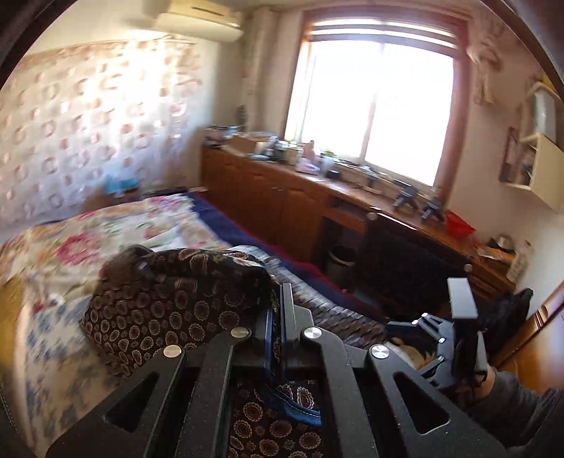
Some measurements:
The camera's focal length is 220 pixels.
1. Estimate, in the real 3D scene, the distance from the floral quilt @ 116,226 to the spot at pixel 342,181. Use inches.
57.1 inches
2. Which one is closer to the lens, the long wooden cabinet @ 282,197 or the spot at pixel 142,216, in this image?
the spot at pixel 142,216
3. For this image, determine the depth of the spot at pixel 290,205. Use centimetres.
146.1 centimetres
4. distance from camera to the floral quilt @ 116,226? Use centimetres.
90.3 centimetres
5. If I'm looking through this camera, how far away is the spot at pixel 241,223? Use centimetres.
185.6 centimetres
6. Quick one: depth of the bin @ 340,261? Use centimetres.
140.2 centimetres
